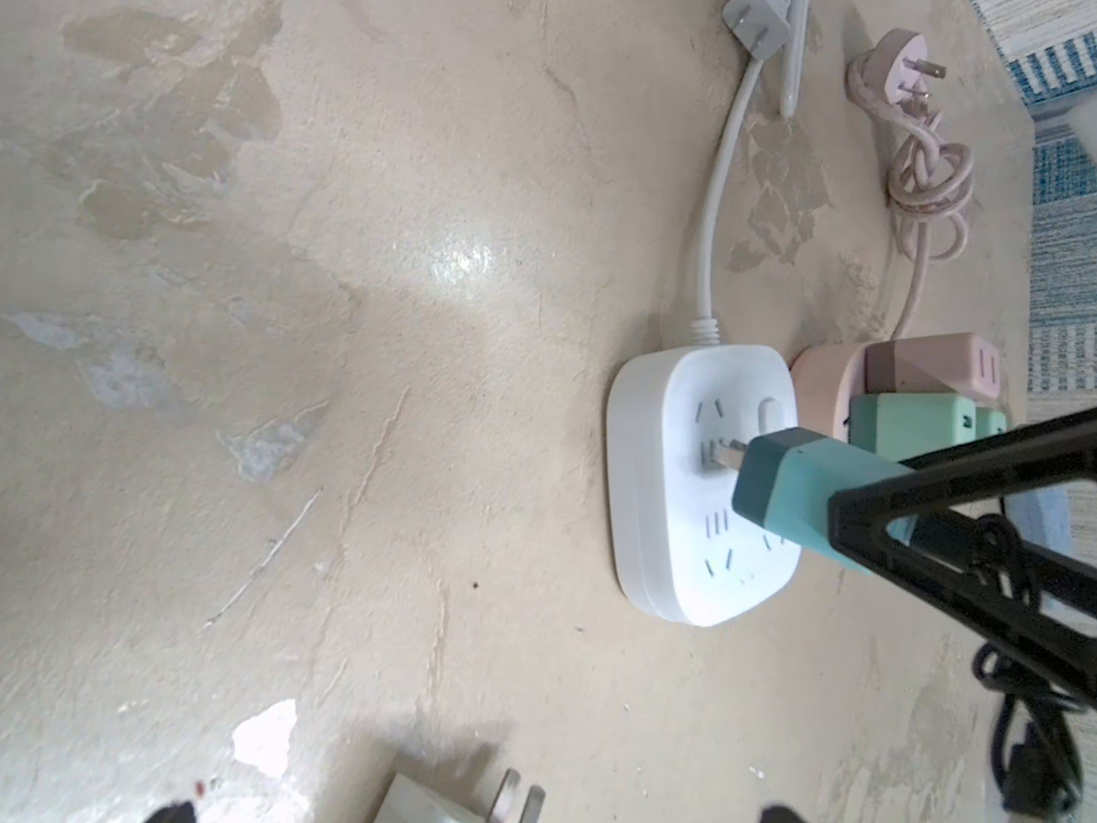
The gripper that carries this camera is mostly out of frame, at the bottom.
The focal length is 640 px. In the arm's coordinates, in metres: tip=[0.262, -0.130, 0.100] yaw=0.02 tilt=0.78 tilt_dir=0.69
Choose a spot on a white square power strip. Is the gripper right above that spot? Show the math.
White square power strip: at (701, 564)
Spot straight below the gripper: (254, 606)
Offset right in the picture ≈ 0.153 m
Offset up in the picture ≈ -0.008 m (as if seen from straight overhead; perspective puts the point's pixel above the landing spot)
Picture right, in the arm's axes = (cos(yaw), sin(yaw)) = (cos(0.02), sin(0.02)) = (1.000, 0.020)
Picture up, in the arm's axes = (-sin(yaw), cos(yaw)) = (-0.020, 1.000)
Move = offset right × picture right + offset up × picture up = 0.153 × (1.000, 0.020) + (-0.008) × (-0.020, 1.000) = (0.153, -0.005) m
New position = tip + move = (0.262, -0.130) + (0.153, -0.005) = (0.415, -0.135) m
Distance to move = √(0.153² + (-0.005)²) = 0.153 m
Lined up (within 0.02 m)? 0.153 ≥ 0.02, so no
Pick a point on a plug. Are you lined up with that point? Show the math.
Plug: at (759, 6)
Spot straight below the gripper: (254, 606)
Offset right in the picture ≈ 0.238 m
Offset up in the picture ≈ 0.221 m
Picture right, in the arm's axes = (cos(yaw), sin(yaw)) = (cos(0.02), sin(0.02)) = (1.000, 0.020)
Picture up, in the arm's axes = (-sin(yaw), cos(yaw)) = (-0.020, 1.000)
Move = offset right × picture right + offset up × picture up = 0.238 × (1.000, 0.020) + 0.221 × (-0.020, 1.000) = (0.234, 0.226) m
New position = tip + move = (0.262, -0.130) + (0.234, 0.226) = (0.496, 0.096) m
Distance to move = √(0.234² + 0.226²) = 0.325 m
Lined up (within 0.02 m)? 0.325 ≥ 0.02, so no
